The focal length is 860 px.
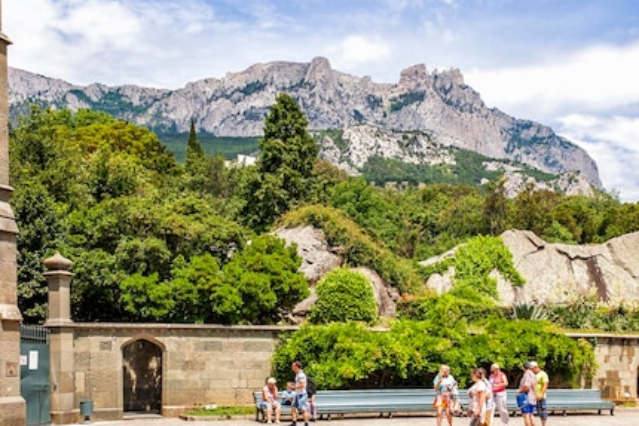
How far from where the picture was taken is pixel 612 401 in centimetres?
2792

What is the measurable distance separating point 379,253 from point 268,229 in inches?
303

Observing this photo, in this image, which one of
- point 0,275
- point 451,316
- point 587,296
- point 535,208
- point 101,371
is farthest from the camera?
point 535,208

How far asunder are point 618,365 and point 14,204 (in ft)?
70.2

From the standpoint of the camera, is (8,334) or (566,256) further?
(566,256)

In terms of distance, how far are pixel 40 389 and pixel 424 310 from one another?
17987 mm

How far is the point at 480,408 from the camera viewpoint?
16.1m

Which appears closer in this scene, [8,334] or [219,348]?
[8,334]

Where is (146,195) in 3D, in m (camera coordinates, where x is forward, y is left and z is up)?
(39.87, 8.04, 0.83)

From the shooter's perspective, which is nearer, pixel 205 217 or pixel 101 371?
pixel 101 371

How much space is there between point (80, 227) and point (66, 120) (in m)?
41.6

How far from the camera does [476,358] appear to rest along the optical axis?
2643 cm

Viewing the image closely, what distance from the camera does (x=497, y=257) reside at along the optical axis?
51853mm

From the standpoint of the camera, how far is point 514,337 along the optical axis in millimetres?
27146

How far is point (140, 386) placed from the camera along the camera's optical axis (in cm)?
2807

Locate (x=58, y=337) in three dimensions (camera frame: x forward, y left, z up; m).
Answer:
(21.93, 6.62, -3.17)

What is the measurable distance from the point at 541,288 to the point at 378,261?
15.3m

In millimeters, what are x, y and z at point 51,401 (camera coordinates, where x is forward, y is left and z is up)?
(21689, 6719, -4722)

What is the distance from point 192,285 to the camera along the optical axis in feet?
99.0

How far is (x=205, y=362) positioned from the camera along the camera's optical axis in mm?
24939

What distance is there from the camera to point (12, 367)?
19157 mm

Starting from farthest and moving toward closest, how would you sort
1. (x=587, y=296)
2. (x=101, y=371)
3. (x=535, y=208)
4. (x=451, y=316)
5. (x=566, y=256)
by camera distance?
(x=535, y=208) > (x=566, y=256) > (x=587, y=296) > (x=451, y=316) > (x=101, y=371)

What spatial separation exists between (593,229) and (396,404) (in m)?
59.8
